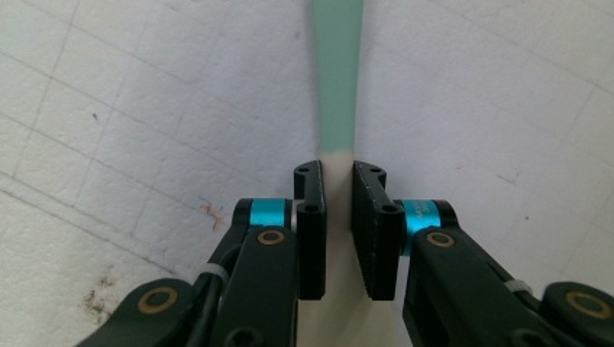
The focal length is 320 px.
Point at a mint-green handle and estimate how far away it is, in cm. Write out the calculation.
Position in the image: (335, 90)
Edge pixels: (317, 76), (356, 76)
Size in pixels = 356 - 317 = 39 px
Actual size ~ 1.2 cm
Distance from the camera = focal length * actual size / size in pixels = 320 * 1.2 / 39 = 9.8 cm
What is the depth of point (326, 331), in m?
0.101
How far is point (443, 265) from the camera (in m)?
0.058
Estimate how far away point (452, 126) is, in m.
0.106
